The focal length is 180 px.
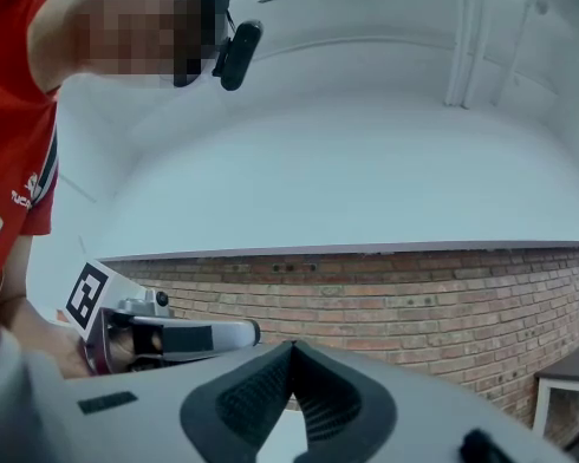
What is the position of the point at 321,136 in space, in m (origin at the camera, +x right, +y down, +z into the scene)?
(0.221, -0.666, 1.176)

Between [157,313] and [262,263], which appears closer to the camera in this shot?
[157,313]

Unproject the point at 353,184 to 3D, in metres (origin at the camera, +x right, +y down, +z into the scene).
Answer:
(0.332, -0.248, 0.893)

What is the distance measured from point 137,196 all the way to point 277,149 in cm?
155.4

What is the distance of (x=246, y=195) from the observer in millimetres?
1050

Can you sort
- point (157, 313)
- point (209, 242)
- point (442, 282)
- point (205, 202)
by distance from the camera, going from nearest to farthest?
1. point (157, 313)
2. point (442, 282)
3. point (209, 242)
4. point (205, 202)

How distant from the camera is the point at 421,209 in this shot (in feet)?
2.383

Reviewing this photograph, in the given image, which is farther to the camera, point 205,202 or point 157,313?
point 205,202

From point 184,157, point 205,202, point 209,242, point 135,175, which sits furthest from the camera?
point 135,175

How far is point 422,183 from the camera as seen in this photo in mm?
797

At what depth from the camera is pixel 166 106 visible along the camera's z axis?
1.665 m

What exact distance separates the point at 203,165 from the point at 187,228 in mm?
617

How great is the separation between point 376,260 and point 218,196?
3.311 ft

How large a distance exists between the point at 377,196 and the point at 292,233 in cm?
45.5

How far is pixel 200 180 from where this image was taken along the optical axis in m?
1.288

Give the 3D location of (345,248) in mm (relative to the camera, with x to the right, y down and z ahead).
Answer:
(250, 74, 767)

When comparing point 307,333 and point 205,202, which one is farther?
point 205,202

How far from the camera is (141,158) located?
2.170 metres

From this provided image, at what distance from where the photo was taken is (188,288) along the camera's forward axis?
99.7 cm

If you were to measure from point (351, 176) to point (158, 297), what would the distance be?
971mm

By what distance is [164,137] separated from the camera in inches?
78.85

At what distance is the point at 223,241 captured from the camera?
0.923 meters

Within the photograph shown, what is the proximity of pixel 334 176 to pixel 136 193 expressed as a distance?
2.036 metres
